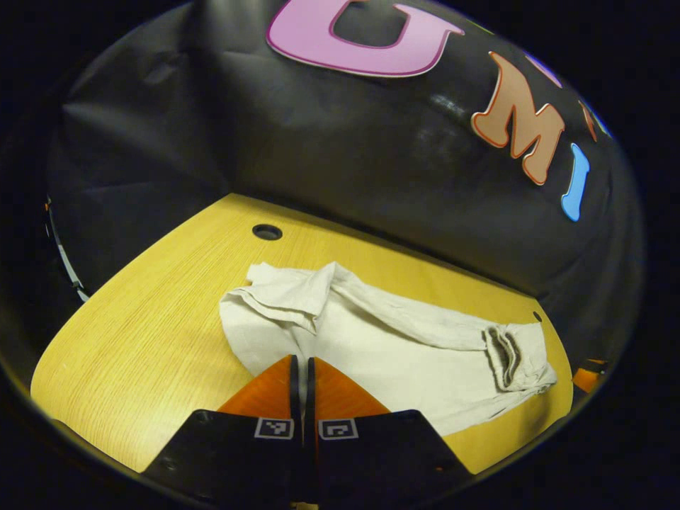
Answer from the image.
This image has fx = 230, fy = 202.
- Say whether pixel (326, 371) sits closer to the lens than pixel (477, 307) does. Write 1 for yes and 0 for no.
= 1
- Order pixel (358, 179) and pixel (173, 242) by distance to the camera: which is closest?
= pixel (173, 242)
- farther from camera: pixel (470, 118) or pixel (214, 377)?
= pixel (470, 118)
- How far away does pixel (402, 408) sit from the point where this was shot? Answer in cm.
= 16.6
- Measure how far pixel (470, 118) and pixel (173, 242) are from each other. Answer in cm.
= 55.4
